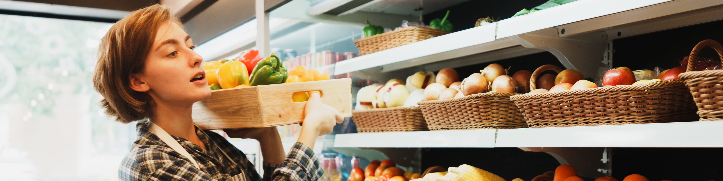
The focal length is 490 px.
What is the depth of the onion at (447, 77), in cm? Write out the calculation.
Edge pixels: (436, 77), (459, 77)
Actual size ≈ 9.5 cm
Size in the image = 459 − 436 = 23 px
Depth = focal length × actual size ÷ size in the image = 490 × 9.5 ÷ 23 = 202.4 cm
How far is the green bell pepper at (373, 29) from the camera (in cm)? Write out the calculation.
Edge pixels: (363, 29), (384, 29)
Actual size ≈ 10.1 cm
Size in the image = 384 − 363 = 21 px
Depth = focal length × actual size ÷ size in the image = 490 × 10.1 ÷ 21 = 235.7 cm
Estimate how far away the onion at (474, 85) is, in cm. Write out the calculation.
Edge pixels: (461, 84), (488, 84)
Actual size ≈ 9.3 cm
Size in the image = 488 − 461 = 27 px
Depth = focal length × actual size ÷ size in the image = 490 × 9.3 ÷ 27 = 168.8 cm
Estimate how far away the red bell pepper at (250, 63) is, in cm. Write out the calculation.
Edge pixels: (262, 56), (247, 72)
Actual size ≈ 6.7 cm
Size in the image = √((262 − 247)² + (72 − 56)²) = 22 px
Depth = focal length × actual size ÷ size in the image = 490 × 6.7 ÷ 22 = 149.2 cm
